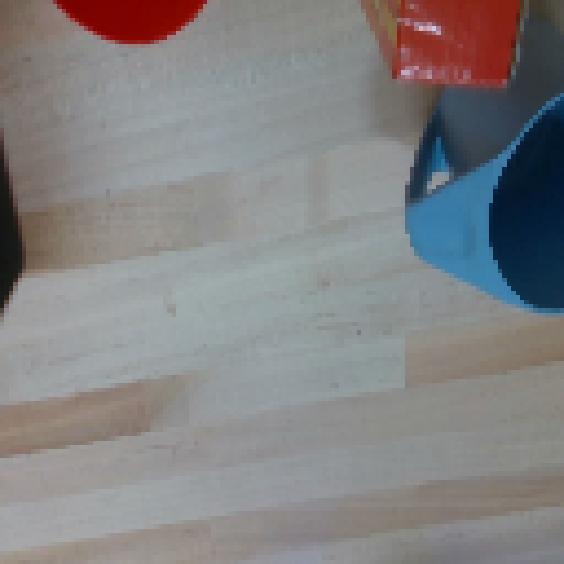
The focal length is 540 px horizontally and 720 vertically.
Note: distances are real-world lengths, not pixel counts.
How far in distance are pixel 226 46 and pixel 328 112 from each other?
5.8 cm

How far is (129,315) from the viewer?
33.6 cm

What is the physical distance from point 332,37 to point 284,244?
90 millimetres

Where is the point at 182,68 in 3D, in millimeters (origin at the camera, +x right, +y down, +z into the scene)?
(-52, -82, 283)

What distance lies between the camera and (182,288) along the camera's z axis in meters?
0.329

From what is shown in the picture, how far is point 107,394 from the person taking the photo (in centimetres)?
35.7

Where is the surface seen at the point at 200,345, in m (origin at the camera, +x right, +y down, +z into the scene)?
(-0.052, 0.031, 0.344)

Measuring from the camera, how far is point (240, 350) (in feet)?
1.133

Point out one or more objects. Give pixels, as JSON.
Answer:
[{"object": "small red bowl", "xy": [134, 15]}, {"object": "blue cup", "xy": [504, 218]}]

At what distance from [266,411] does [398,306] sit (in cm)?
10.2

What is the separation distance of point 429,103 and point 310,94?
6.4 cm

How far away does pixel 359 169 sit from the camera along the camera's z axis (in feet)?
0.992

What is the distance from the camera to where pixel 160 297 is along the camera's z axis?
0.331 metres

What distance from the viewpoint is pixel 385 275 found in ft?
1.076

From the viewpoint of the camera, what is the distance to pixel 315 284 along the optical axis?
32.8 centimetres
